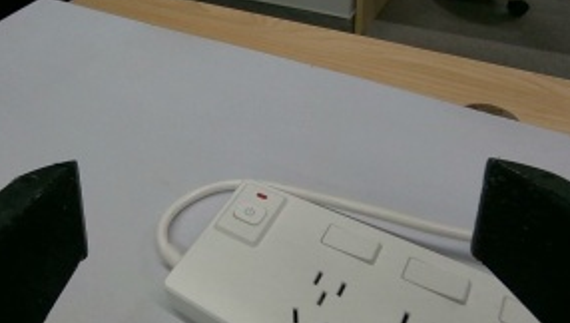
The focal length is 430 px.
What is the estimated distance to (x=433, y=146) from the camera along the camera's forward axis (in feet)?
1.050

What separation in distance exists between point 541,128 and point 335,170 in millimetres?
153

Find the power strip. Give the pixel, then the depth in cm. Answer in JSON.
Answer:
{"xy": [357, 298], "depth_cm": 21.5}

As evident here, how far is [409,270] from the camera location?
22.4 cm

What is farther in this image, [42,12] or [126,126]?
[42,12]

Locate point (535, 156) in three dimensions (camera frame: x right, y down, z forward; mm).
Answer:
(168, -4, 310)

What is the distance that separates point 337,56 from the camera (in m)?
0.441

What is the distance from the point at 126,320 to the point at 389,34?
5.083 ft

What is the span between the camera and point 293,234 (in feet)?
0.792

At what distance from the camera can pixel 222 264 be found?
230 millimetres

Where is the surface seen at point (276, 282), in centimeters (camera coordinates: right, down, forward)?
(-0.5, 6.1, 22.2)

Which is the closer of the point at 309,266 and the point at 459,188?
the point at 309,266

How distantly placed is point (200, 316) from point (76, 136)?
206mm

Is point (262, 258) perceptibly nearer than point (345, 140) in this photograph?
Yes

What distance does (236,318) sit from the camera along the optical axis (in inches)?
8.28

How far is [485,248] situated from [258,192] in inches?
6.85

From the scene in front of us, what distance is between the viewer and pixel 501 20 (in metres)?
1.626

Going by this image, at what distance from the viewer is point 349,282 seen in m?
0.221
